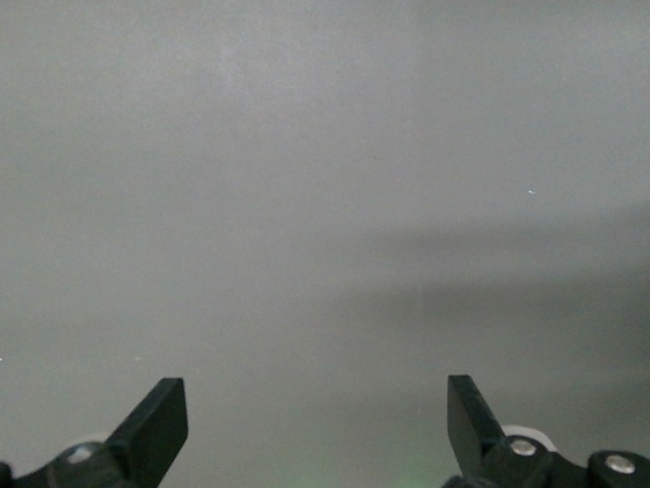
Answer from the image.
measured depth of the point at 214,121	533mm.
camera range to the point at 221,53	513mm.
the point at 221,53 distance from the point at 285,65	74mm.
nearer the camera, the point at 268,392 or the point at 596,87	The point at 596,87.
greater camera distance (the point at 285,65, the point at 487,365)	The point at 487,365.
